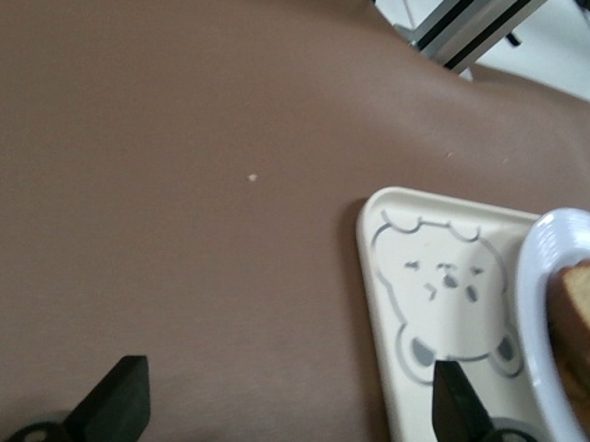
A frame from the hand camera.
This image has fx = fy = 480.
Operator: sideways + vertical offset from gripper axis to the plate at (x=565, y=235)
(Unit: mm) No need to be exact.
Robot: 176 right, then 26 up
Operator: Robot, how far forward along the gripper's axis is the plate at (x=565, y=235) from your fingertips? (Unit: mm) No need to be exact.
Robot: 167
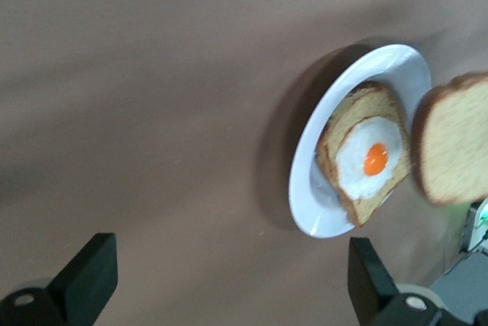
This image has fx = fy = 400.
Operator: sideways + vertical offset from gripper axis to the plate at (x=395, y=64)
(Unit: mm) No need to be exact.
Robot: 147 right, then 86 up
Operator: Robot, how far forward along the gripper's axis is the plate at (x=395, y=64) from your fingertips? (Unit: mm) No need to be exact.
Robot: 236
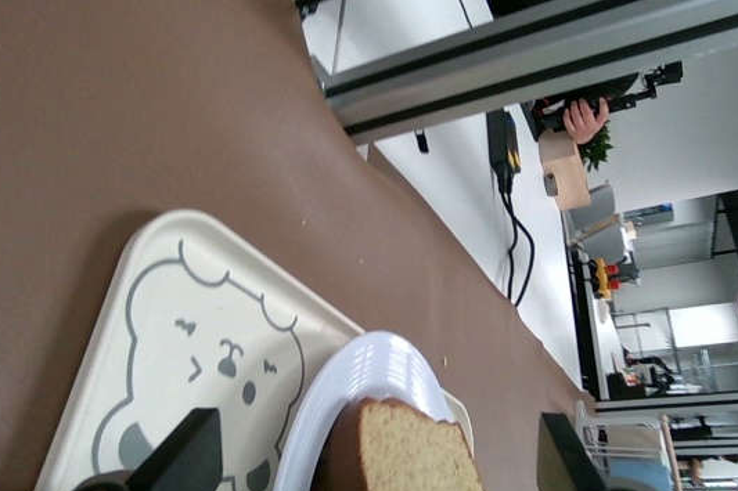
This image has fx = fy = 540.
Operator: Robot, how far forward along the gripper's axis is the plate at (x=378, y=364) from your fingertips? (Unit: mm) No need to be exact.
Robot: 137
